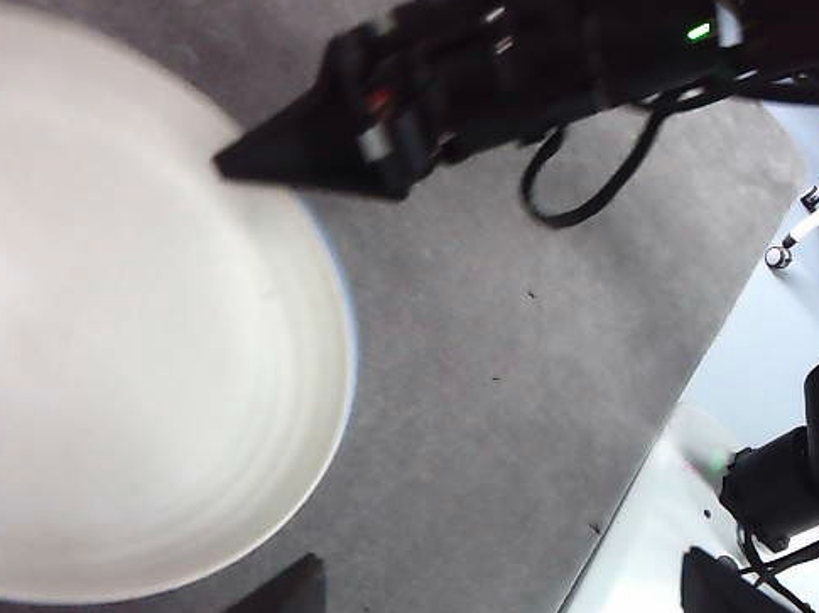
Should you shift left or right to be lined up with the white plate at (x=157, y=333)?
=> Aligning the TCP with the white plate at (x=157, y=333) requires a shift to the left.
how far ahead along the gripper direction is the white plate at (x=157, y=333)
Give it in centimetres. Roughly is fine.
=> The axial distance from the jaws to the white plate at (x=157, y=333) is 19 cm.
